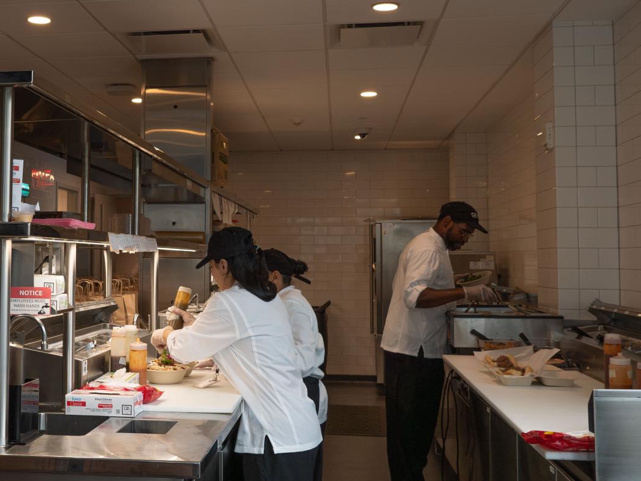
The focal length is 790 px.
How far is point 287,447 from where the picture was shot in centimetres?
275

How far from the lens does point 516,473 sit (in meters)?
3.21

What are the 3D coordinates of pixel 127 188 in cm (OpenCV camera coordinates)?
(-141, -38, 561)

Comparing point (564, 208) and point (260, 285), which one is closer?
point (260, 285)

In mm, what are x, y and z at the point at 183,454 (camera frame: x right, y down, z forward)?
(-367, 573, 2091)

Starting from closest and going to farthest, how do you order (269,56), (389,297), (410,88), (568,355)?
1. (568,355)
2. (269,56)
3. (410,88)
4. (389,297)

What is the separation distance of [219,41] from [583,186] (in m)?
2.39

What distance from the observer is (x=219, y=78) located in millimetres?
5891

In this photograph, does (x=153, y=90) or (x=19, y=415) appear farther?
(x=153, y=90)

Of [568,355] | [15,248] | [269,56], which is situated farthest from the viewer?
[269,56]

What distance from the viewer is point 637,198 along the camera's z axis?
15.1 ft

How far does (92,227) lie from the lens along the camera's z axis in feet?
8.07

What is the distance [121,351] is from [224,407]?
0.79m

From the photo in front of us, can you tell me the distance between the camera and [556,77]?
4825 millimetres

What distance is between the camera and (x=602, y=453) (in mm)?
2191

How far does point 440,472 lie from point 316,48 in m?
2.97

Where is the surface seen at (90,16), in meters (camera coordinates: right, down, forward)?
(-1.32, -1.29, 4.39)

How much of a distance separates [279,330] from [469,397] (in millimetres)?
1701

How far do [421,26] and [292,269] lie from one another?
187 centimetres

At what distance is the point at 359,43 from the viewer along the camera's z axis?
5010 mm

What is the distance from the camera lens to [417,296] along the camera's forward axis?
4.51m

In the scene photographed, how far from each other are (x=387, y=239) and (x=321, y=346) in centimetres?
495
